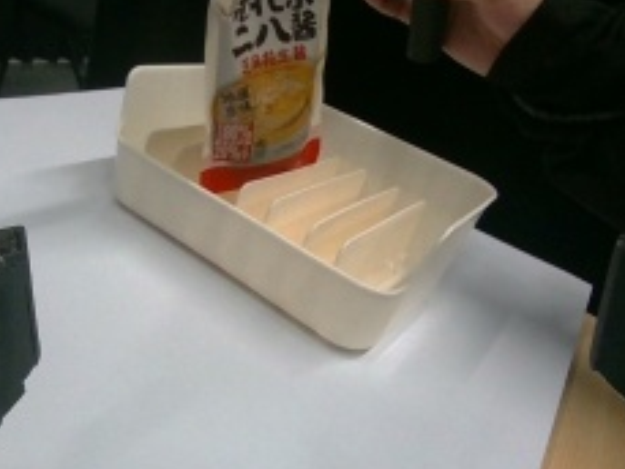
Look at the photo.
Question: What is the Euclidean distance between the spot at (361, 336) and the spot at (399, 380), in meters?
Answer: Just about 0.034 m.

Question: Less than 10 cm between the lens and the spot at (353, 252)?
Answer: no

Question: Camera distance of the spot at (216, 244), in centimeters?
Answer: Looks like 36.3 cm.

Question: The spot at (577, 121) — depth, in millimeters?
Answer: 376 mm from the camera.

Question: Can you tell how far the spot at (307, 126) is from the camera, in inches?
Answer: Somewhere near 15.2 in.

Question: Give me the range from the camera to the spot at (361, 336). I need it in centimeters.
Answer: Depth: 33.8 cm.

